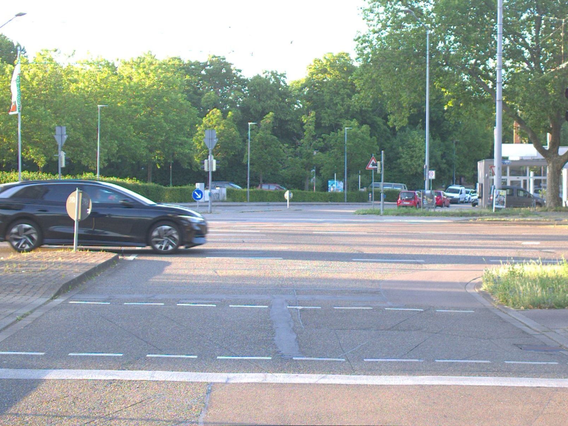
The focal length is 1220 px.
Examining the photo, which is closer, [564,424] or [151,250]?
[564,424]

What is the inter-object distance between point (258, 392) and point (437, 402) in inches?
55.4

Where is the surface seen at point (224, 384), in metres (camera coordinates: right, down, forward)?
(-0.48, 1.38, 9.88)

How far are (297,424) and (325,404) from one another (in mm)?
703

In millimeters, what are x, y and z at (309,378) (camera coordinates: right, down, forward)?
(217, 1395, 10349)

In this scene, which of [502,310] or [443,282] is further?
[443,282]

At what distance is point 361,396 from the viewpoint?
943 centimetres

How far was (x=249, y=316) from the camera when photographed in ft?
48.9

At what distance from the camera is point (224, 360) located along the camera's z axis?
11.4 metres

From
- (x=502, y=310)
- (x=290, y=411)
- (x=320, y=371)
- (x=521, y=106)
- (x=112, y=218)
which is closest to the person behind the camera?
(x=290, y=411)

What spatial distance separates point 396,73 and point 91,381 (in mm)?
60068

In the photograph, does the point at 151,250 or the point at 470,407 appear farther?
the point at 151,250

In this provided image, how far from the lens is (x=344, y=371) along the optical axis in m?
10.8

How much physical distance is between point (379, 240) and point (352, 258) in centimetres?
567

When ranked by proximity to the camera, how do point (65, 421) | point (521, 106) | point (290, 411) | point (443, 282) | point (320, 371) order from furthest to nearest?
point (521, 106) → point (443, 282) → point (320, 371) → point (290, 411) → point (65, 421)

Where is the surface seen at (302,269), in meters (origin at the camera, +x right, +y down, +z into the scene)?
(0.35, 1.05, 22.75)

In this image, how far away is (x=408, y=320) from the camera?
14997 mm

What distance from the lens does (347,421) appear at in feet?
27.6

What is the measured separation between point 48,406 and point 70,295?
802cm

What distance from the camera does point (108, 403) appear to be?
29.2 feet

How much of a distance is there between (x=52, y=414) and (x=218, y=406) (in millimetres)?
1204

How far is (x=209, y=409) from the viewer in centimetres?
878

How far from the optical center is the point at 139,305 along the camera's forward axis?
1582 centimetres
